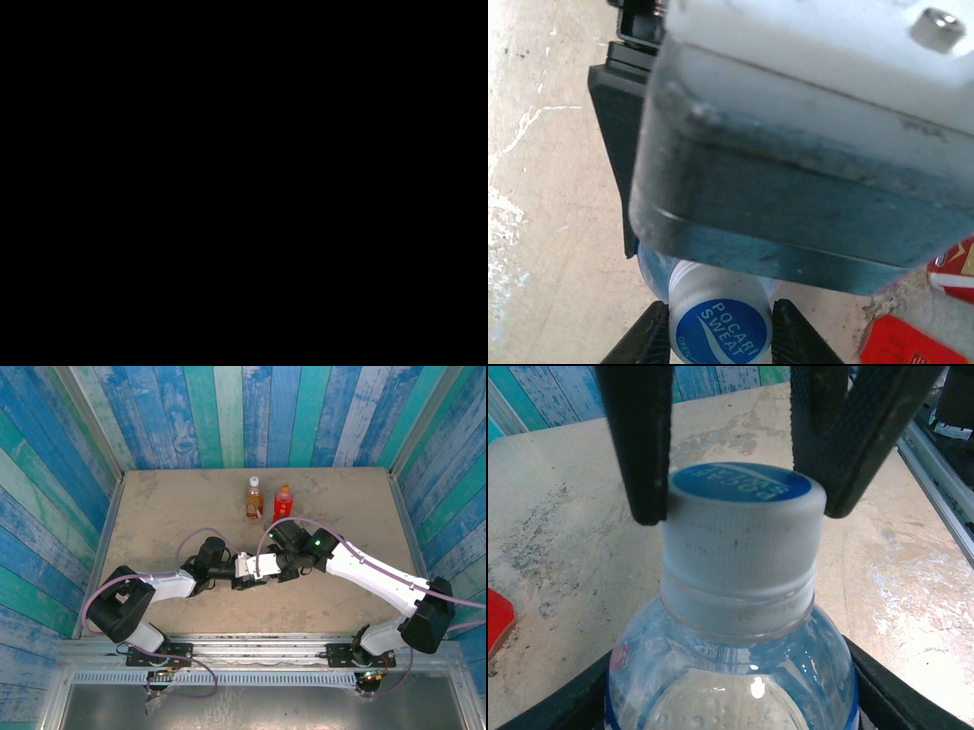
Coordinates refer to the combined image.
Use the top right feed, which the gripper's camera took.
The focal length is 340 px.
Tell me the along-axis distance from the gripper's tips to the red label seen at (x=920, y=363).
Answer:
11.5 cm
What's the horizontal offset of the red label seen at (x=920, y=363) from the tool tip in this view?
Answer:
Right: 16.4 cm
